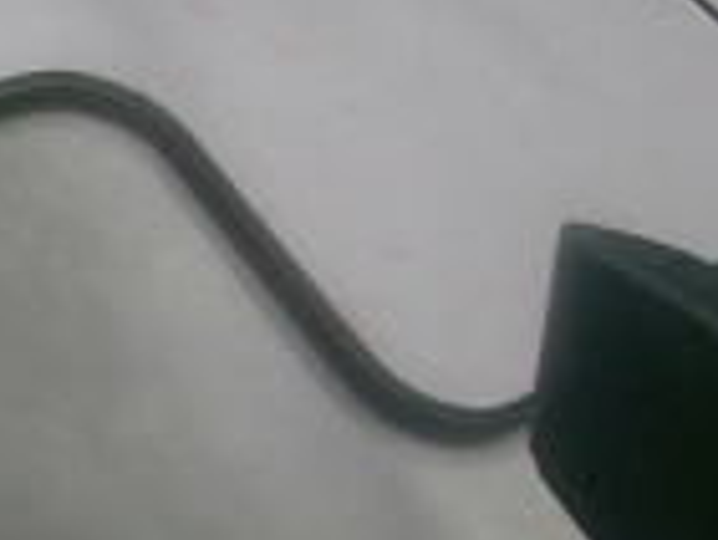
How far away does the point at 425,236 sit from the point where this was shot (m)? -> 0.186 meters
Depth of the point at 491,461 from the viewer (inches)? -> 6.6 inches
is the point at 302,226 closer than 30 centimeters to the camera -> yep
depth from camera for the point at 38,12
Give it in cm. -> 18.0 centimeters
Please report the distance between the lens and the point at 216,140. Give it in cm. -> 17.9 centimeters
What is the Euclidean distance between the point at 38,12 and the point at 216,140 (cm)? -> 3.8 centimeters
